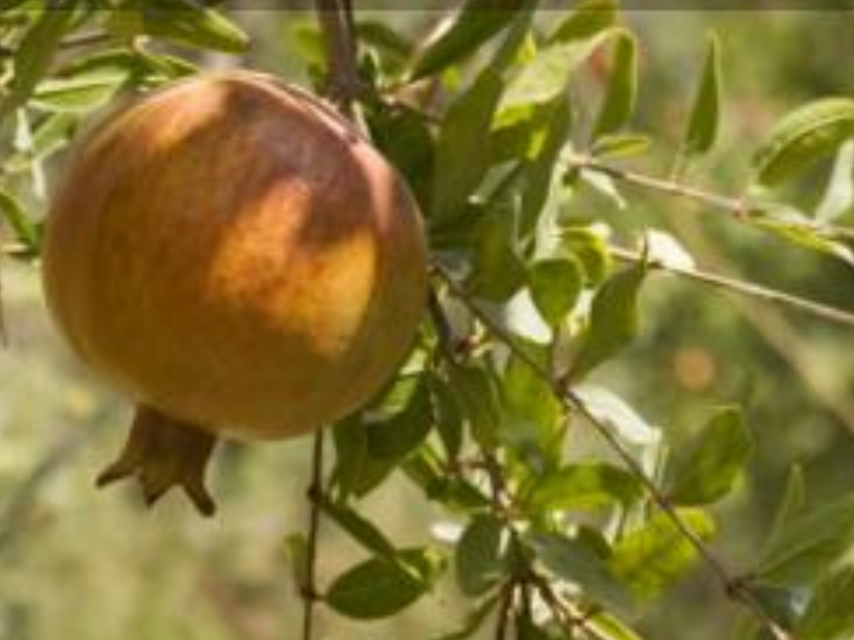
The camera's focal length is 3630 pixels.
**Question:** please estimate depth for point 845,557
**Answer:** The distance between the lens and point 845,557 is 783 millimeters.

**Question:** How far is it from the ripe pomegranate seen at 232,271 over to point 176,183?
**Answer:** Point 176,183 lies at a distance from the ripe pomegranate seen at 232,271 of about 22 millimeters.

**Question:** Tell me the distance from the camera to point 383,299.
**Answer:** Point 383,299 appears at a camera distance of 735 millimeters.

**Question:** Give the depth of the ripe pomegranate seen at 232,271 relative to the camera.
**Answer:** The camera's distance to the ripe pomegranate seen at 232,271 comes out to 728 millimeters.

